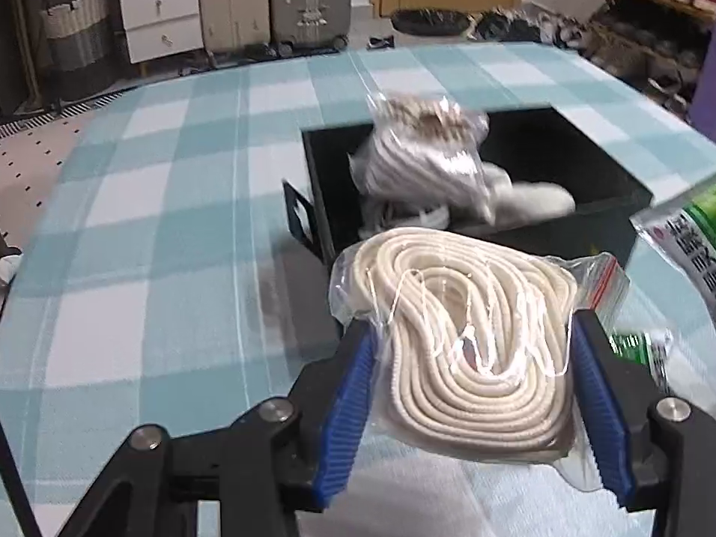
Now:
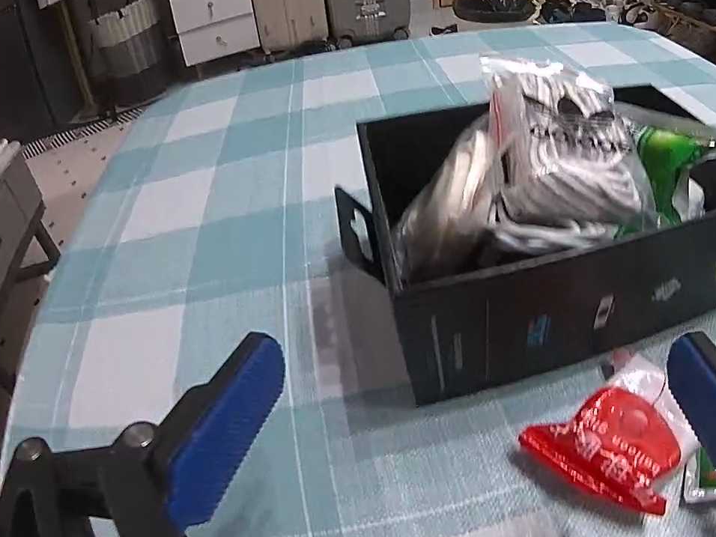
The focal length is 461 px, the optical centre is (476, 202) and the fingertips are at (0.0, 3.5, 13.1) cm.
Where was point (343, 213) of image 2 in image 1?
[290, 202]
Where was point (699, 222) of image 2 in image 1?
[563, 216]
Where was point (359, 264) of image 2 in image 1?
[303, 243]
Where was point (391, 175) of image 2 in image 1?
[326, 174]
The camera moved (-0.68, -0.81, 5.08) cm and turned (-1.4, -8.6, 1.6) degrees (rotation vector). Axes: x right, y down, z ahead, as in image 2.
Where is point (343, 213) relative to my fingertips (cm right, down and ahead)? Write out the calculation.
Match in image 1: (290, 202)
Lens distortion: too large to triangulate
Depth by eye: about 18.3 cm
Right of the camera: about -5.5 cm
Down from the camera: about 0.4 cm
Offset = (right, down, depth) - fingertips = (-5.5, 0.4, 18.3) - (0.0, 3.5, 13.1) = (-5.5, -3.1, 5.2) cm
Between the fingers? no
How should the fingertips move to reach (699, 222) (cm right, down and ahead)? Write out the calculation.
Match in image 1: (563, 216)
Lens distortion: too large to triangulate
Depth by eye: about 16.1 cm
Right of the camera: about 8.5 cm
Down from the camera: about 0.7 cm
Offset = (right, down, depth) - fingertips = (8.5, 0.7, 16.1) - (0.0, 3.5, 13.1) = (8.5, -2.8, 3.0) cm
Between the fingers? no
